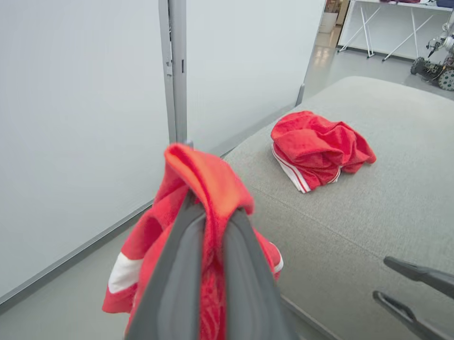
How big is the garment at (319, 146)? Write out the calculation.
Physical size ~ 15.7 cm
Edges: (300, 112), (337, 179)
Size in the image = sqrt((337 - 300)**2 + (179 - 112)**2) = 77 px
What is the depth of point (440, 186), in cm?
45.0
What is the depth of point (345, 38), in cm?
358.0
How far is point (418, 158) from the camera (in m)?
0.521
